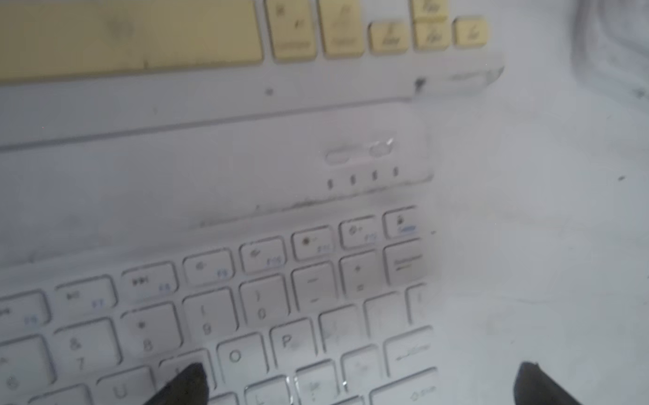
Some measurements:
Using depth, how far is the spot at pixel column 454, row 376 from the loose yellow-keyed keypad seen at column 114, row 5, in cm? Roughly 17.2 centimeters in a straight line.
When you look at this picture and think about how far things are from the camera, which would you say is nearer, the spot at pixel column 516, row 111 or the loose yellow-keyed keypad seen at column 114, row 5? The loose yellow-keyed keypad seen at column 114, row 5 is closest.
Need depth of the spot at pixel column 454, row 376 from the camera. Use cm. The camera is 13.0 centimeters from the spot at pixel column 454, row 376.
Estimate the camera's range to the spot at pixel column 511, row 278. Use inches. 5.1 inches.
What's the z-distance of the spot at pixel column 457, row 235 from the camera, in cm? I'd say 12.3 centimeters.
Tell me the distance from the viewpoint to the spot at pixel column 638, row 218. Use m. Close to 0.138 meters.
